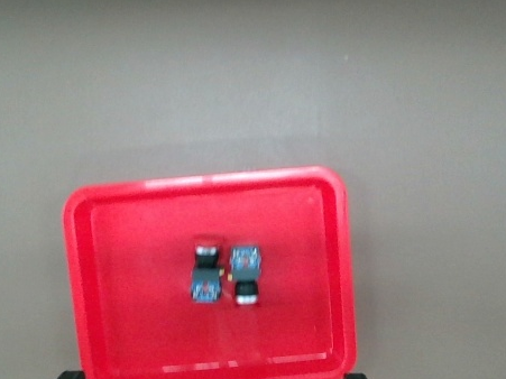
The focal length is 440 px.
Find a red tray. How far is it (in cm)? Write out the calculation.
Location: (152, 342)
Endpoints: (72, 295), (350, 272)
Span in the image = √((350 − 72)² + (295 − 272)²) = 279 px
Physical span ≈ 33.2 cm
Depth = focal length × physical span / span in the image = 440 × 33.2 / 279 = 52.4 cm
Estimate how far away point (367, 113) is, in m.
0.521
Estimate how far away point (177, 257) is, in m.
0.541
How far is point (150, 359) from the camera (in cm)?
55.8
